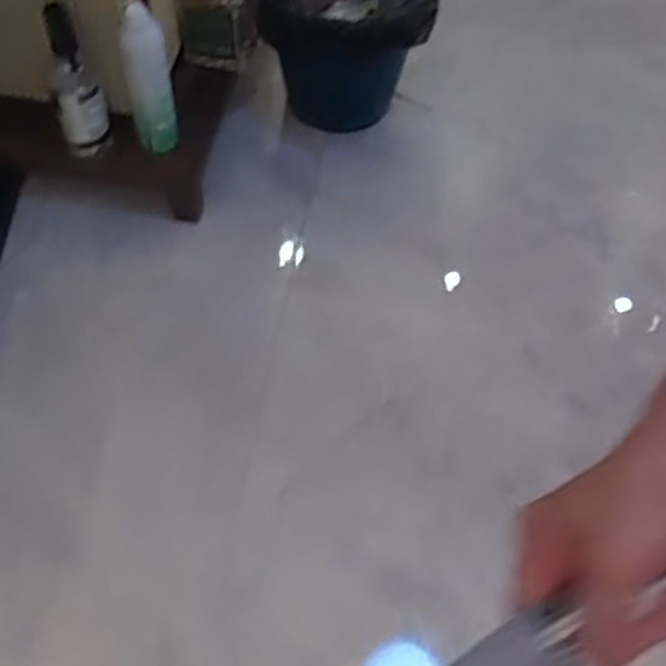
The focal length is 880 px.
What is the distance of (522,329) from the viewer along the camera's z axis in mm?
1236

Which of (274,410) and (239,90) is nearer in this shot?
(274,410)

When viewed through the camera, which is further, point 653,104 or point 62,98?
point 653,104

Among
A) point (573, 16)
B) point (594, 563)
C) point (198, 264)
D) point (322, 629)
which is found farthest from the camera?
point (573, 16)

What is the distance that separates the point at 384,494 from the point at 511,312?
329 millimetres

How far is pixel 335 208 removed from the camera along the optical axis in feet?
4.52

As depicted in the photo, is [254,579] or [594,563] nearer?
[594,563]

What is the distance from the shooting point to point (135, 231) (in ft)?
4.25

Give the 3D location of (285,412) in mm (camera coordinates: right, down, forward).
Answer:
(-63, 104, 1170)

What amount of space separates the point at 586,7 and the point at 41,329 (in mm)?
1119

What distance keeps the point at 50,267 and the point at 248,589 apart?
1.774 ft

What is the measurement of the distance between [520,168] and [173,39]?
2.048 ft

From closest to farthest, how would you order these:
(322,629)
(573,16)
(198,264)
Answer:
(322,629), (198,264), (573,16)

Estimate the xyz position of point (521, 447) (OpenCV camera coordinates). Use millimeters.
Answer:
(235, 142, 1133)

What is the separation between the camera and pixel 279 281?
4.237 ft

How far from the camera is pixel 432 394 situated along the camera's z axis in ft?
3.89

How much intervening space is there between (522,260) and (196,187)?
1.634 ft

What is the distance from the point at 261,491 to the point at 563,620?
28.70 inches

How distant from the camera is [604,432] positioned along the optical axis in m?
1.14

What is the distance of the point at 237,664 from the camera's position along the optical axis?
100.6 cm

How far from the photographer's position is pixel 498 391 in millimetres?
1186

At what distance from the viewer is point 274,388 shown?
1.20m

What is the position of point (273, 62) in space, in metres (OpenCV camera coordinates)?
(-0.095, -0.435, 1.386)
